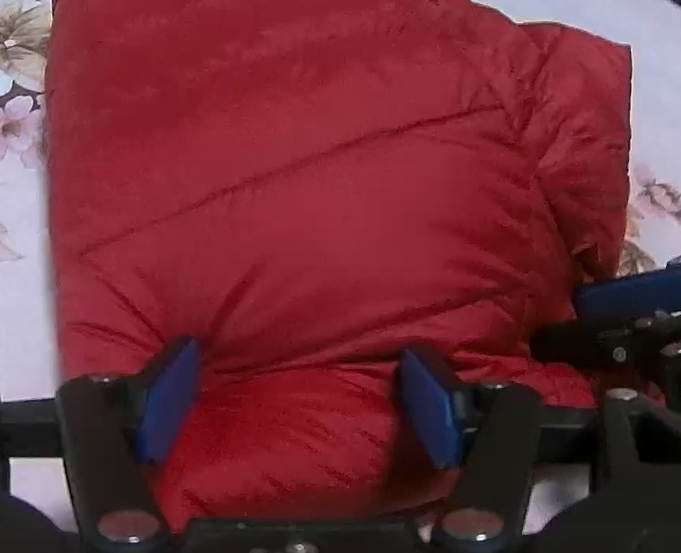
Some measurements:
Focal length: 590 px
Depth comparison between the spot at (361, 445) and the red padded jacket at pixel (318, 160): which is farther?
Between the spot at (361, 445) and the red padded jacket at pixel (318, 160), the object deeper in the scene is the red padded jacket at pixel (318, 160).
What distance is there between the spot at (322, 98) and the red padded jacket at pixel (318, 160)?
Measured in 3D, the distance from the spot at (322, 98) to the red padded jacket at pixel (318, 160) is 2.1 cm.
What's the depth to the spot at (371, 136)?
The spot at (371, 136) appears at a camera distance of 15.8 cm.
Please report the distance between the lens and the spot at (11, 87).
Looking through the camera, the spot at (11, 87) is about 26.4 cm away.
Estimate the distance between the camera and the spot at (384, 429).
The spot at (384, 429) sits 13.4 cm from the camera.
Please determine how far apart the spot at (361, 445) and the spot at (384, 429) are.
In the real scene, the spot at (361, 445) and the spot at (384, 429) are separated by 0.7 cm, point to point.
